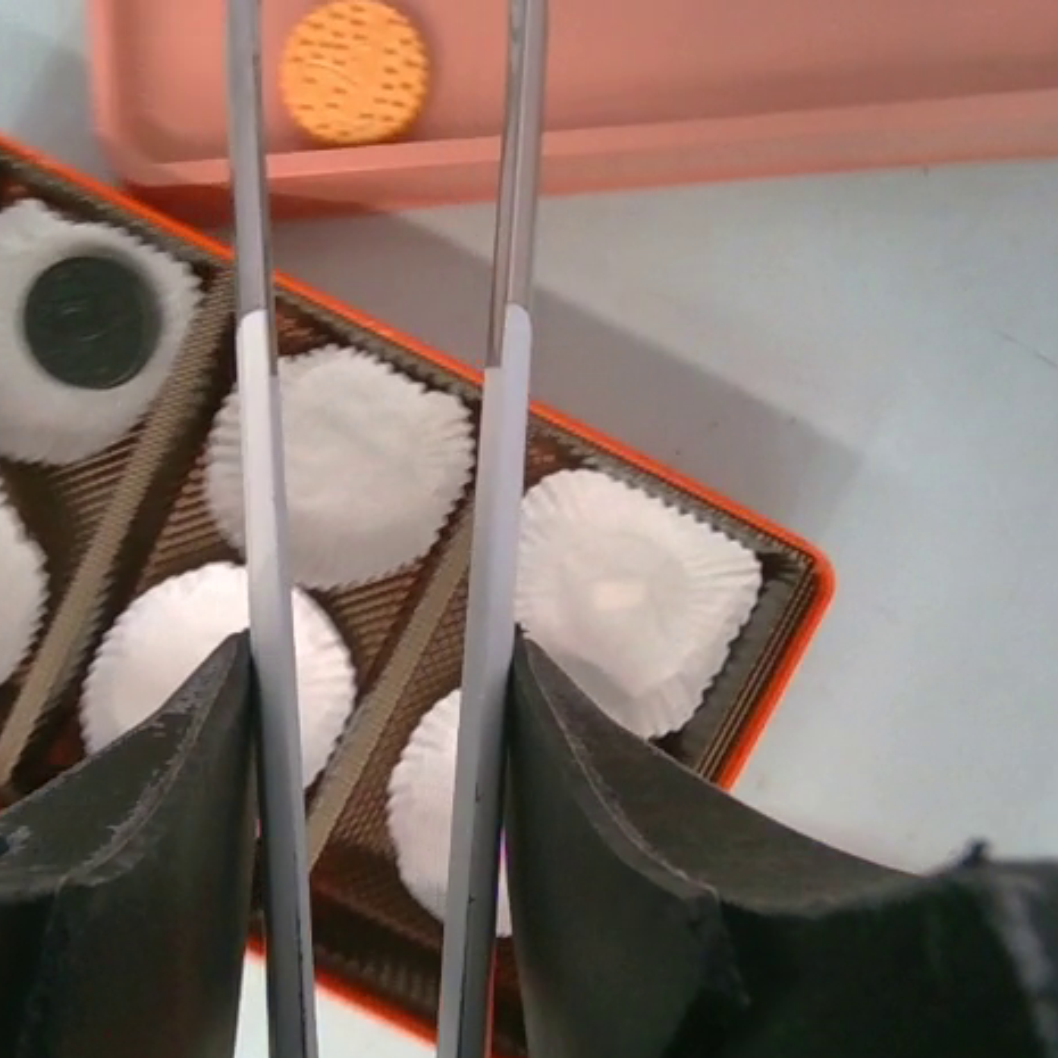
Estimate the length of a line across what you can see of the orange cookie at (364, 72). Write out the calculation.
Actual size ≈ 4.7 cm
Endpoints: (280, 72), (426, 72)
Size in the image = 426 − 280 = 146 px
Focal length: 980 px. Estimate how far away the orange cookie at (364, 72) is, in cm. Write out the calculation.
Depth = focal length × actual size ÷ size in the image = 980 × 4.7 ÷ 146 = 31.5 cm
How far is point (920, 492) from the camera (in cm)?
34.9
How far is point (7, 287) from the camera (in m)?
0.347
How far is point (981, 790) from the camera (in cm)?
35.6
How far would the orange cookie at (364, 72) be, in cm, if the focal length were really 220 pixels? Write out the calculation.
Depth = focal length × actual size ÷ size in the image = 220 × 4.7 ÷ 146 = 7.1 cm
